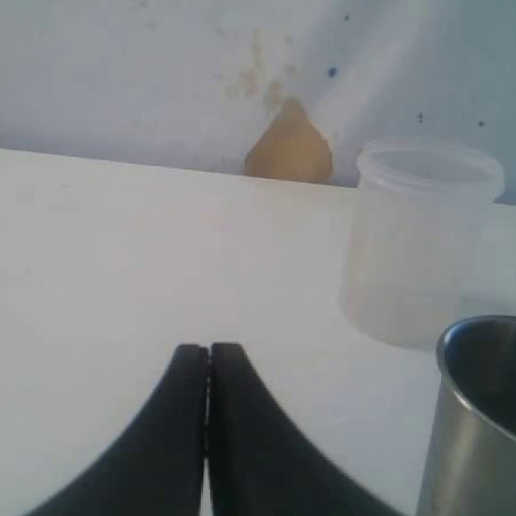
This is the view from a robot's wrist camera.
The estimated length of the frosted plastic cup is 16.1 centimeters.
